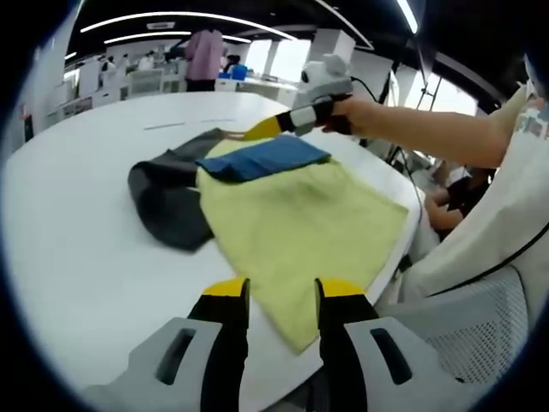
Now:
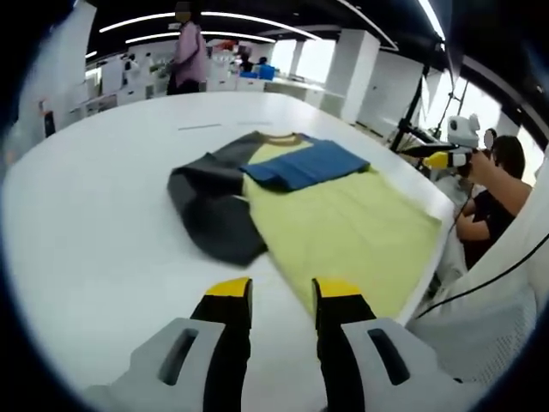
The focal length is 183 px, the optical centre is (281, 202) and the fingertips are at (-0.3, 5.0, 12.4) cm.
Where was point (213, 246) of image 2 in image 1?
[164, 234]
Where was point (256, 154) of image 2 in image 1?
[214, 148]
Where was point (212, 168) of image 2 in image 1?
[170, 163]
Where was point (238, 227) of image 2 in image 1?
[188, 215]
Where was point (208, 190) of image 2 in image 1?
[164, 182]
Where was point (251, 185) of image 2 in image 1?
[204, 177]
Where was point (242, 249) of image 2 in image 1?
[190, 235]
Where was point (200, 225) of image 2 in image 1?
[154, 215]
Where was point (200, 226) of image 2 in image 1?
[154, 216]
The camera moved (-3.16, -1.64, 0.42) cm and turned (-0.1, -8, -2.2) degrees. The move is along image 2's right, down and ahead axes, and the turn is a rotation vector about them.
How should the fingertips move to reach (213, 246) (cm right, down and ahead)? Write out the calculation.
Match in image 1: (164, 234)
Lens distortion: significant, but it mostly cancels in the depth
With the camera's turn undone = (164, 234) rotated by (0.1, 8, 2.2) degrees = (196, 228)
Disparity in y = 228 − 246 = -18 px
Pixels from centre = 228 − 202 = 26 px
Depth = (focal length × move down − pixels from centre × move ahead) / disparity = (183 × (-1.64) − 26 × 0.42) / (-18) = (-300.12 − 10.92) / (-18) = -311.04 / (-18) = 17.3 cm
Right of the camera ≈ -6.9 cm
Down from the camera ≈ 4.5 cm
From the fingertips = (right, down, depth) − fingertips = (-6.9, 4.5, 17.3) − (-0.3, 5.0, 12.4) = (-6.6, -0.5, 4.9) cm
Between the fingers? no
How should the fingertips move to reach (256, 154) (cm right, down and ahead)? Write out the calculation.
Match in image 1: (214, 148)
Lens distortion: too large to triangulate
Estimated depth ≈ 34.5 cm
Right of the camera ≈ -4.9 cm
Down from the camera ≈ -9.4 cm
From the fingertips = (right, down, depth) − fingertips = (-4.9, -9.4, 34.5) − (-0.3, 5.0, 12.4) = (-4.6, -14.4, 22.1) cm
Between the fingers? no
